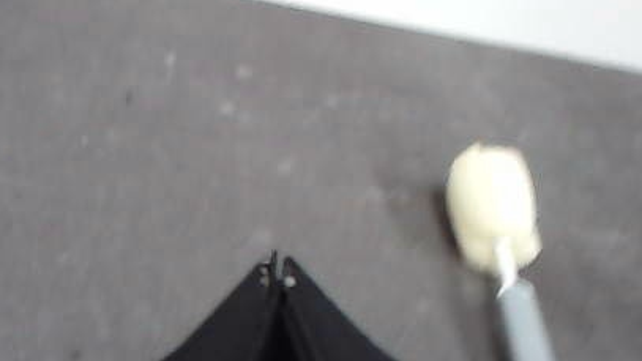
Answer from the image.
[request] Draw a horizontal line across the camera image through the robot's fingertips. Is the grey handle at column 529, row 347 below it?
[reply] yes
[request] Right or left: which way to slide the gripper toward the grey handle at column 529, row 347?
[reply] right
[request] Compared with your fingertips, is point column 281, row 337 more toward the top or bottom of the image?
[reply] bottom
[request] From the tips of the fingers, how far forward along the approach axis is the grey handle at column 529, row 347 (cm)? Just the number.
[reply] 19.9
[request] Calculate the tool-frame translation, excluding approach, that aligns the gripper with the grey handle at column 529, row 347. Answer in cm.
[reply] right by 13.2, down by 16.4
